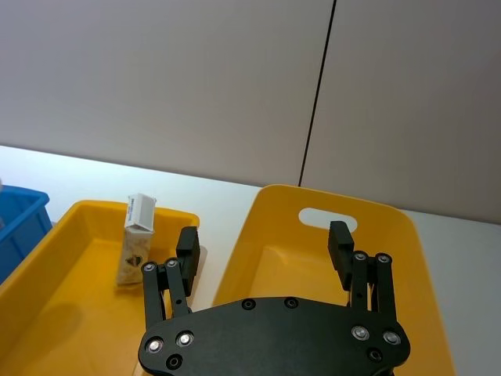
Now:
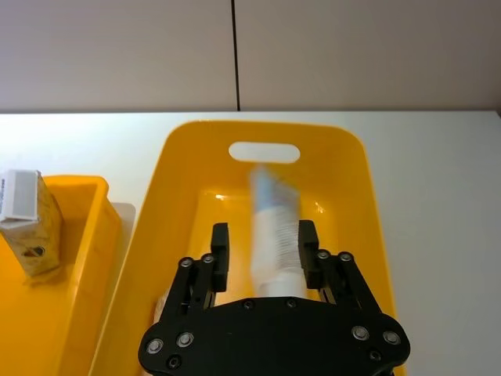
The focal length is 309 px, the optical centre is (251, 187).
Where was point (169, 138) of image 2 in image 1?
[259, 193]
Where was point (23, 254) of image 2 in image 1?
[127, 260]
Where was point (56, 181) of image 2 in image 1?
[159, 211]
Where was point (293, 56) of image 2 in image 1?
[352, 155]
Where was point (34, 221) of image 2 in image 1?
[150, 232]
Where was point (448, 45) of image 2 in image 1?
[480, 164]
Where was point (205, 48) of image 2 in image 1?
[286, 139]
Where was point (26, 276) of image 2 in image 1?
[114, 284]
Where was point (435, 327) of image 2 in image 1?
out of view
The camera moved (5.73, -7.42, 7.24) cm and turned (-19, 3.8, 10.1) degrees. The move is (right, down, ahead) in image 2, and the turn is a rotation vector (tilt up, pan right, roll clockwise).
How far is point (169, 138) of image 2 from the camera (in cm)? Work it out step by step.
Same point in image 1: (259, 193)
Lens distortion: small
Corrected for the turn = (259, 193) rotated by (19, -3.8, -10.1) degrees = (230, 88)
Parallax in x = 230 - 169 = 61 px
Pixels from centre = 230 - 251 = -21 px
Depth = (focal length × move right - pixels from centre × move ahead) / parallax = (309 × 5.73 - (-21) × 7.24) / 61 = (1770.57 - (-152.04)) / 61 = 1922.61 / 61 = 31.5 cm
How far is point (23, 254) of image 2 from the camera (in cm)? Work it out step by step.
Same point in image 1: (127, 260)
Lens distortion: small
Corrected for the turn = (127, 260) rotated by (19, -3.8, -10.1) degrees = (113, 179)
Parallax in x = 113 - 23 = 90 px
Pixels from centre = 113 - 251 = -138 px
Depth = (focal length × move right - pixels from centre × move ahead) / parallax = (309 × 5.73 - (-138) × 7.24) / 90 = (1770.57 - (-999.12)) / 90 = 2769.69 / 90 = 30.8 cm
